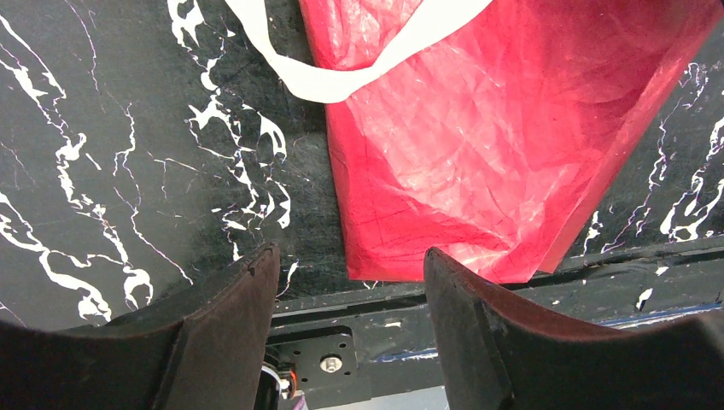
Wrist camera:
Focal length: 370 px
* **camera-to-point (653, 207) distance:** 285 mm
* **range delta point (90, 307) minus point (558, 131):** 84 mm
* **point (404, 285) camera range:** 300 mm
